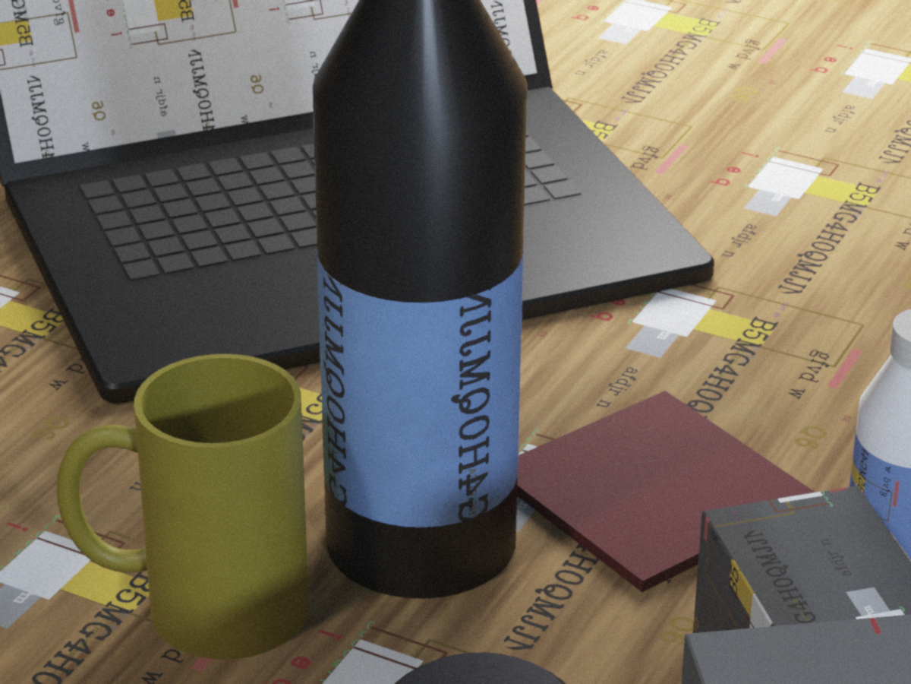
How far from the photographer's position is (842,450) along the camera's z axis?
1159 millimetres

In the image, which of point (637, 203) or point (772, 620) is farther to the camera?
point (637, 203)

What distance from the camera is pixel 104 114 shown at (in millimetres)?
1375

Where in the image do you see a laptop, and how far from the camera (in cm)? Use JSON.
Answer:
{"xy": [219, 179], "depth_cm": 135.9}

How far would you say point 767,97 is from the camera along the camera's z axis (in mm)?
1479

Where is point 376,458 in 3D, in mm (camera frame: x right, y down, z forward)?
(-34, 50, 1024)

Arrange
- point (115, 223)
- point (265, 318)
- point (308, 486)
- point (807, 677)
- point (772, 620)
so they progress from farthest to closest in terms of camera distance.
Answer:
point (115, 223)
point (265, 318)
point (308, 486)
point (772, 620)
point (807, 677)

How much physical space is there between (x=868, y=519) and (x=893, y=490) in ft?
0.106

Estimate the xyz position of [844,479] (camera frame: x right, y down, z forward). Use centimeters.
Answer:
(18.7, 6.6, 113.9)

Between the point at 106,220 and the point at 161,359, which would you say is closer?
the point at 161,359

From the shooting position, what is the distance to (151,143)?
4.542ft

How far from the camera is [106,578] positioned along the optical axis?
1.071m

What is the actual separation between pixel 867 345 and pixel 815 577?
1.005ft

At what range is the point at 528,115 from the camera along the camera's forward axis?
143.1 cm

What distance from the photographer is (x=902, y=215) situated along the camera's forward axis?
1355 millimetres

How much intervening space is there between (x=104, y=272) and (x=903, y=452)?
0.472m

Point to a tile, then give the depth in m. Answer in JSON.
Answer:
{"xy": [646, 486], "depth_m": 1.122}

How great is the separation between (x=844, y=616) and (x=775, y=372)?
0.972 ft

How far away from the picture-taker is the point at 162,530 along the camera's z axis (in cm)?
99.8
